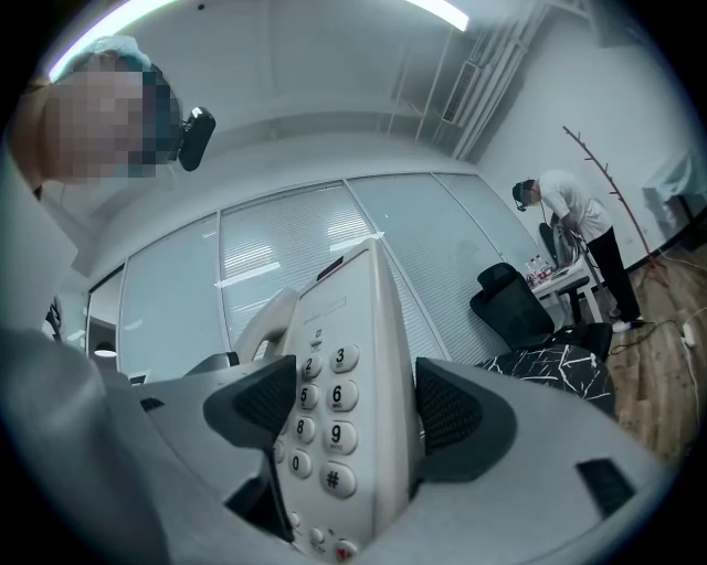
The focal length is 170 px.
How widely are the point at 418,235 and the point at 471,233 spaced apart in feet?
1.909

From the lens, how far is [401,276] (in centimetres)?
101.3

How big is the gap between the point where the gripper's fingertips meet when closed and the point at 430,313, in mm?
971

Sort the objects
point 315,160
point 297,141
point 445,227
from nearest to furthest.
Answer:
1. point 445,227
2. point 315,160
3. point 297,141

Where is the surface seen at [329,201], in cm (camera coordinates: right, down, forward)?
(-20.1, -60.3, 121.7)

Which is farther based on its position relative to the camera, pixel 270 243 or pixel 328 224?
pixel 328 224

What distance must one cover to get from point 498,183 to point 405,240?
206.0 centimetres

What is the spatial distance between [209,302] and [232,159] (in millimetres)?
1608

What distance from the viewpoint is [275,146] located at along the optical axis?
1.472 m

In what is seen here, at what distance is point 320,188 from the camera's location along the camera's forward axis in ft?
4.164

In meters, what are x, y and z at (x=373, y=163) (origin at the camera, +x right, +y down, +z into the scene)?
(0.186, -1.165, 1.482)

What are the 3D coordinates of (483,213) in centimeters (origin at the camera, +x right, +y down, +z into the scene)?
(136.6, -69.9, 145.4)

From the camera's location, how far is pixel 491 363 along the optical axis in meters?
0.606

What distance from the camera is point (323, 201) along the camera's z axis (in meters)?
1.208

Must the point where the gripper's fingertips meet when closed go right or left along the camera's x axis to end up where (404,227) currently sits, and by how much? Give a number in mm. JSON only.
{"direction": "right", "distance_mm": 379}

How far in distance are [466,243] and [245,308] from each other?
5.440 feet

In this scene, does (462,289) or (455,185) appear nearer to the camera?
(462,289)

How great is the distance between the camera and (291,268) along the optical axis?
37.35 inches

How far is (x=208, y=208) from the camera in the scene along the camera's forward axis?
3.406 ft

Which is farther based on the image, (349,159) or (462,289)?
(349,159)

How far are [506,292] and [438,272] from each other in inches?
19.84

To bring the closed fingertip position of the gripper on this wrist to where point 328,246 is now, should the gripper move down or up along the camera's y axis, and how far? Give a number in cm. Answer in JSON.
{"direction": "up", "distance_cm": 25.9}

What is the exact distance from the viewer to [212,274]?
2.802 feet

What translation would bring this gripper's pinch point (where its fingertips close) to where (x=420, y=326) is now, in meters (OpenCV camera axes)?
(0.381, 0.221, 0.797)

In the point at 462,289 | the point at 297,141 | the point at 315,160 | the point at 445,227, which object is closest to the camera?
the point at 462,289

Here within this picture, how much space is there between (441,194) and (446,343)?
4.586ft

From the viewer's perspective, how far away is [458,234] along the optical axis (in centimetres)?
125.5
